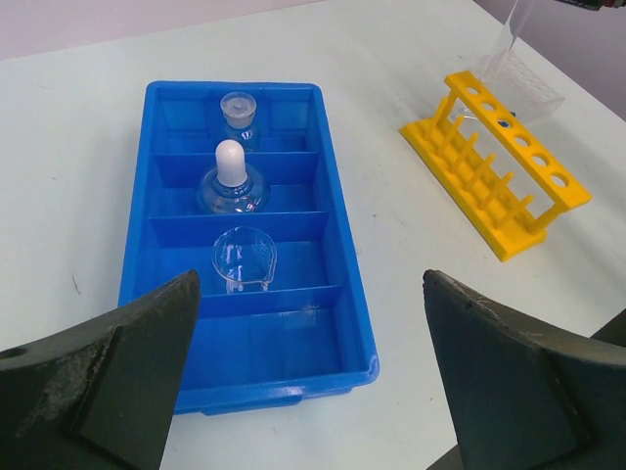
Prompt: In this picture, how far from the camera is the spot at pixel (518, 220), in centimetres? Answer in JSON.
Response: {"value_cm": 48.4}

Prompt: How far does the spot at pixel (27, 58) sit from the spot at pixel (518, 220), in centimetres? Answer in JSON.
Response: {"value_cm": 70.0}

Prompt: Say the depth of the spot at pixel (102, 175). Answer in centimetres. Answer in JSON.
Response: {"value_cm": 44.7}

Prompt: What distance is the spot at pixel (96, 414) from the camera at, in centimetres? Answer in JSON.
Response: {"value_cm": 8.0}

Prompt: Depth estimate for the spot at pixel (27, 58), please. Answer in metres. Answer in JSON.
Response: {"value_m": 0.528}

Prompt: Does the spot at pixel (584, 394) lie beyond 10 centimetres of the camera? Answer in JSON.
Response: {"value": false}

